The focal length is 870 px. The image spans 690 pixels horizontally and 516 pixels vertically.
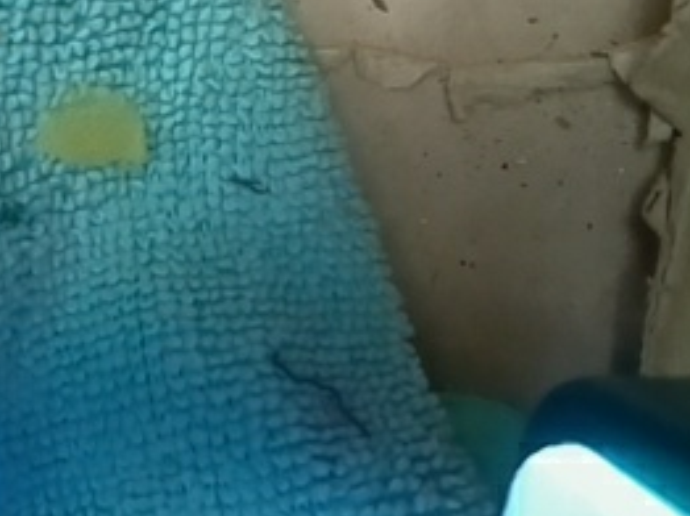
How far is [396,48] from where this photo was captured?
0.373 feet

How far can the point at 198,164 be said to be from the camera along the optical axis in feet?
0.319

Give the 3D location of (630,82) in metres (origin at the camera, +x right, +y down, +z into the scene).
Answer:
(0.036, -0.022, 0.117)

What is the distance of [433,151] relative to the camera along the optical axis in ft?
0.384

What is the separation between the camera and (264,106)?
10.0 cm

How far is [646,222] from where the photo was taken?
12.2 centimetres

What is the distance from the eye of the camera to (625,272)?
4.84 inches

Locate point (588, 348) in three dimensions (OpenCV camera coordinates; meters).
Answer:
(0.032, 0.012, 0.124)

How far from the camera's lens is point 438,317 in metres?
0.121

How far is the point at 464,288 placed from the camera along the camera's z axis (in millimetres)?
121

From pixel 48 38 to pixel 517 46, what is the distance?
6.0cm

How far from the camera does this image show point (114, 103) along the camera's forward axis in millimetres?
93

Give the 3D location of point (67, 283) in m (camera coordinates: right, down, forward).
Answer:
(-0.029, 0.003, 0.091)

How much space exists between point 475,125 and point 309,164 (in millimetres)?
26

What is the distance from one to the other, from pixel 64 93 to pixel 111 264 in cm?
1.9
